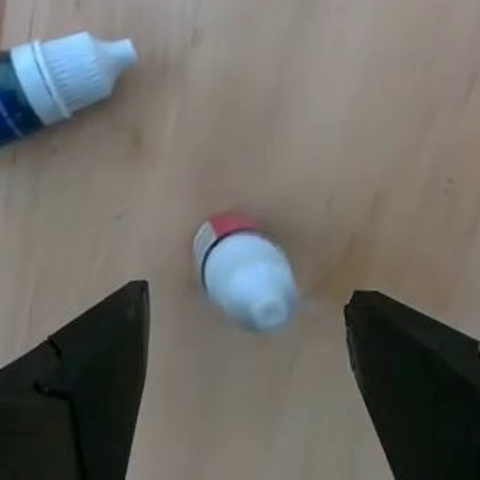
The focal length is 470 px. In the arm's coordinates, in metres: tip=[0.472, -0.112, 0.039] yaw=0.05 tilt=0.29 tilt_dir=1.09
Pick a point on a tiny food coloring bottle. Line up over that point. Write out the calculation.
Tiny food coloring bottle: at (242, 271)
Where the gripper would land: (254, 304)
Gap right in the picture ≈ -0.005 m
Gap up in the picture ≈ 0.011 m
Picture right, in the arm's axes = (cos(yaw), sin(yaw)) = (cos(0.05), sin(0.05)) = (0.999, 0.050)
Picture up, in the arm's axes = (-sin(yaw), cos(yaw)) = (-0.050, 0.999)
Move = gap right × picture right + gap up × picture up = -0.005 × (0.999, 0.050) + 0.011 × (-0.050, 0.999) = (-0.006, 0.011) m
Goal = tip + move = (0.472, -0.112) + (-0.006, 0.011) = (0.466, -0.101) m
Length of the move = √((-0.006)² + 0.011²) = 0.013 m
Lined up before moving (within 0.02 m)? 0.013 < 0.02, so yes
